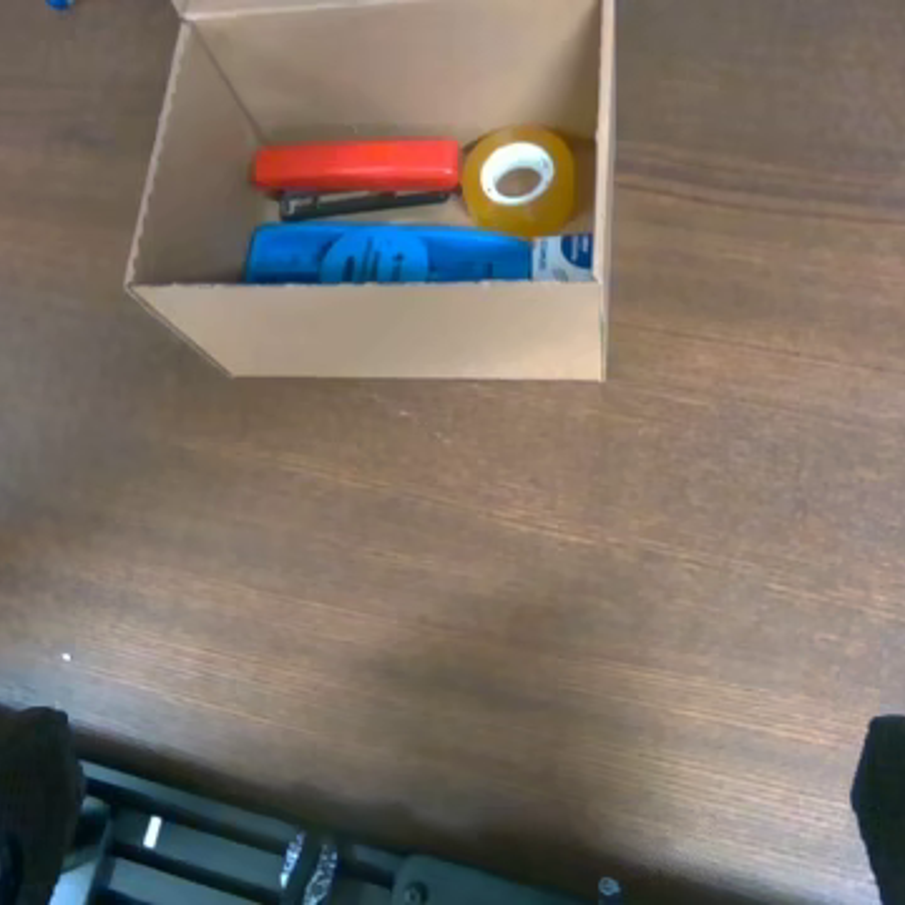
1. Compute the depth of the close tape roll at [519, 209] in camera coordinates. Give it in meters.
It's 0.403 m away.
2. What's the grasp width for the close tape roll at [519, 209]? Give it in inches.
I'd estimate 2.2 in.
